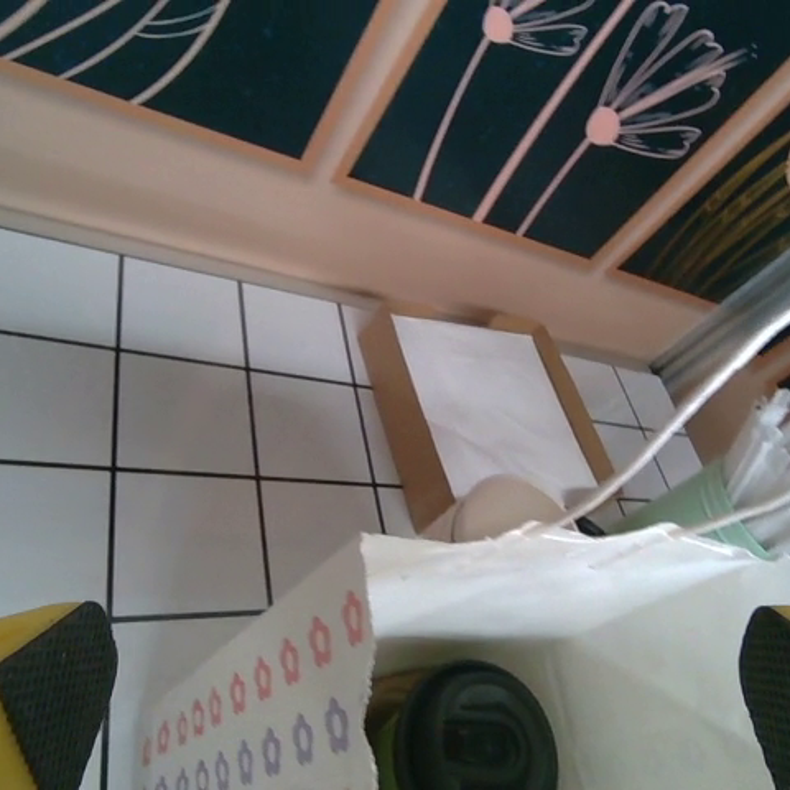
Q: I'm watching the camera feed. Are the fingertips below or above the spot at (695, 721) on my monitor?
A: above
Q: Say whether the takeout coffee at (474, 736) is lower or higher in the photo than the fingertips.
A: lower
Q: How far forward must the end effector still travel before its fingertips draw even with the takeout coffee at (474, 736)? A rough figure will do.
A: 14 centimeters
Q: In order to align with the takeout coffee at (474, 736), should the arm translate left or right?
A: right
